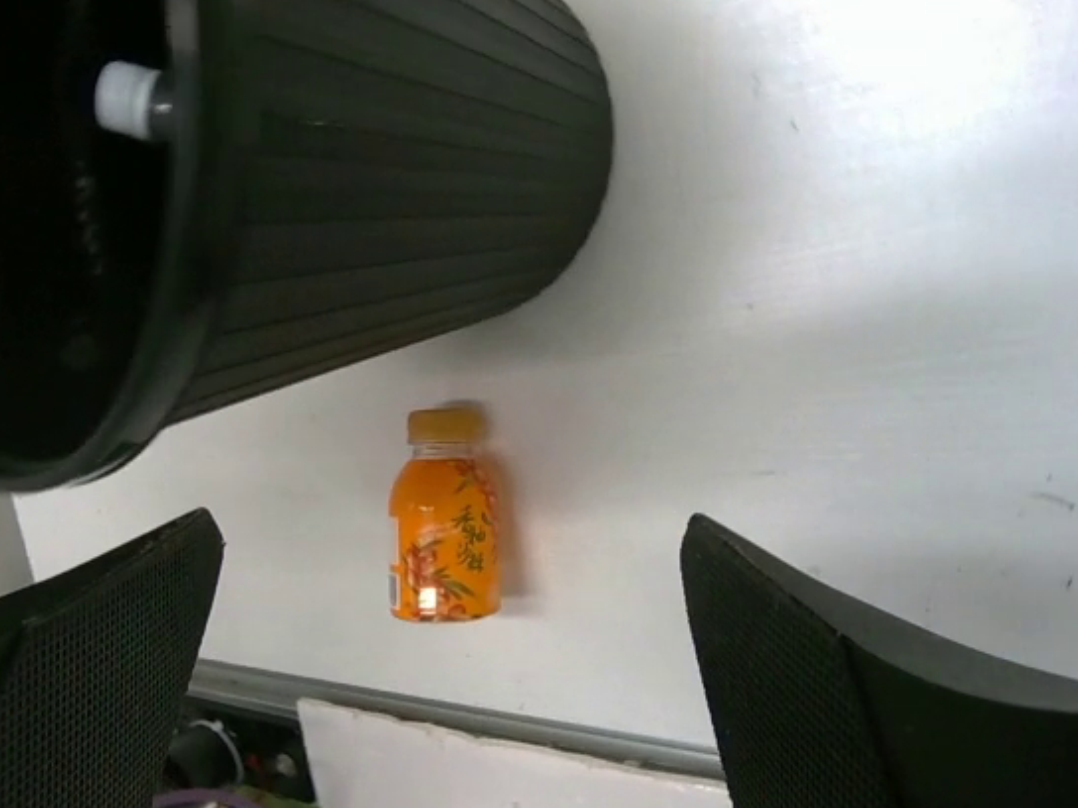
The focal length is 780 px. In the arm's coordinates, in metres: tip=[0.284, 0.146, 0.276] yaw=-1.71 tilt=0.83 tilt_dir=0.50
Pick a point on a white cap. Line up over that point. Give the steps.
White cap: at (131, 98)
Going straight down, the gripper lands at: (777, 363)
Gap right in the picture ≈ -0.252 m
Gap up in the picture ≈ 0.115 m
Picture right, in the arm's axes = (cos(yaw), sin(yaw)) = (cos(-1.71), sin(-1.71)) = (-0.139, -0.990)
Picture up, in the arm's axes = (-sin(yaw), cos(yaw)) = (0.990, -0.139)
Move = gap right × picture right + gap up × picture up = -0.252 × (-0.139, -0.990) + 0.115 × (0.990, -0.139) = (0.149, 0.233) m
Goal = tip + move = (0.284, 0.146) + (0.149, 0.233) = (0.433, 0.379) m
Distance to move = √(0.149² + 0.233²) = 0.277 m
Lined up before the move (within 0.02 m)? 0.277 ≥ 0.02, so no
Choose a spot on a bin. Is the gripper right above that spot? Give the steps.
Bin: at (403, 171)
Going straight down, the gripper lands at: (777, 363)
Gap right in the picture ≈ -0.065 m
Gap up in the picture ≈ 0.073 m
Picture right, in the arm's axes = (cos(yaw), sin(yaw)) = (cos(-1.71), sin(-1.71)) = (-0.139, -0.990)
Picture up, in the arm's axes = (-sin(yaw), cos(yaw)) = (0.990, -0.139)
Move = gap right × picture right + gap up × picture up = -0.065 × (-0.139, -0.990) + 0.073 × (0.990, -0.139) = (0.081, 0.054) m
Goal = tip + move = (0.284, 0.146) + (0.081, 0.054) = (0.365, 0.200) m
Distance to move = √(0.081² + 0.054²) = 0.097 m
Lined up (within 0.02 m)? 0.097 ≥ 0.02, so no
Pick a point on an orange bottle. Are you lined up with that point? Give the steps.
Orange bottle: at (442, 539)
Going straight down, the gripper lands at: (777, 363)
Gap right in the picture ≈ -0.149 m
Gap up in the picture ≈ -0.103 m
Picture right, in the arm's axes = (cos(yaw), sin(yaw)) = (cos(-1.71), sin(-1.71)) = (-0.139, -0.990)
Picture up, in the arm's axes = (-sin(yaw), cos(yaw)) = (0.990, -0.139)
Move = gap right × picture right + gap up × picture up = -0.149 × (-0.139, -0.990) + (-0.103) × (0.990, -0.139) = (-0.081, 0.162) m
Goal = tip + move = (0.284, 0.146) + (-0.081, 0.162) = (0.203, 0.308) m
Distance to move = √((-0.081)² + 0.162²) = 0.181 m
Lined up (within 0.02 m)? 0.181 ≥ 0.02, so no
